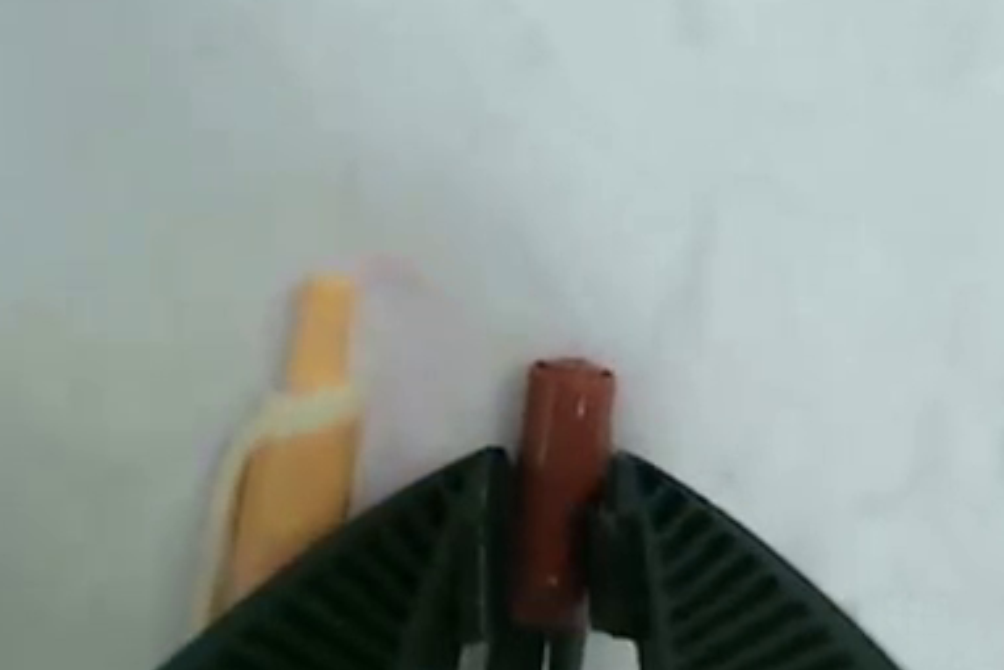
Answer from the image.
How much does the brown-capped marker at 566,453 measure along its longest side?
=> approx. 3.1 cm
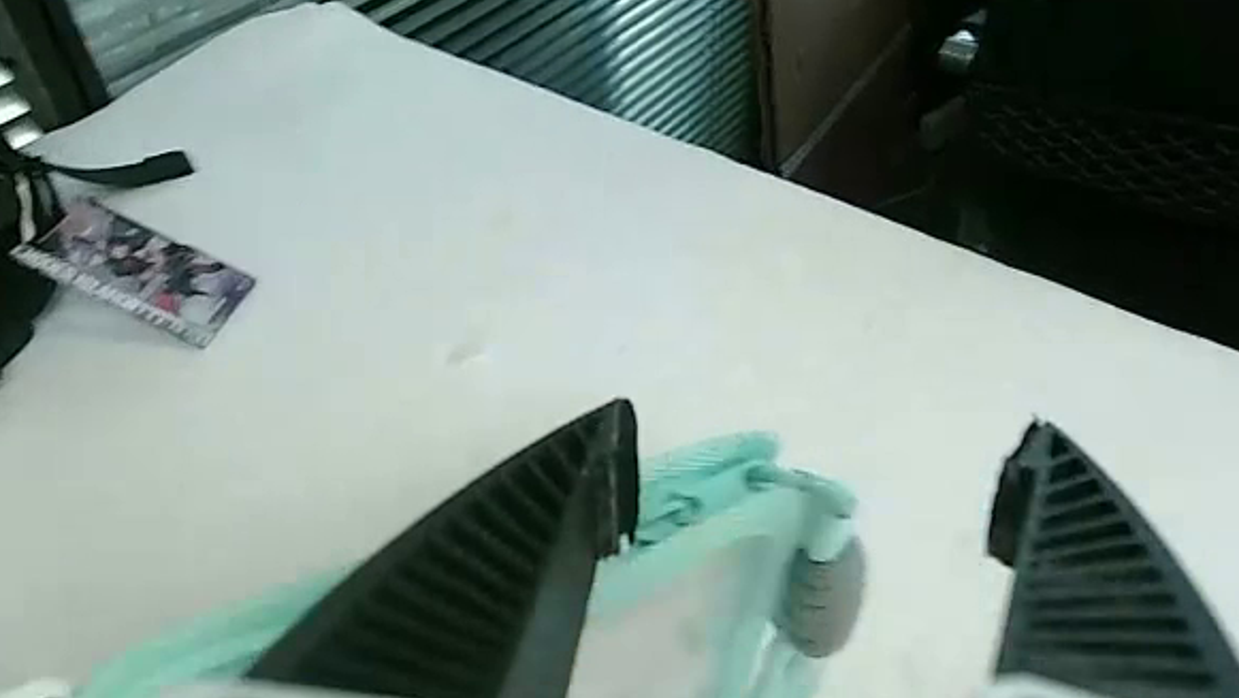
How much does the small printed card at 139,278 measure along its longest side?
=> approx. 9.9 cm
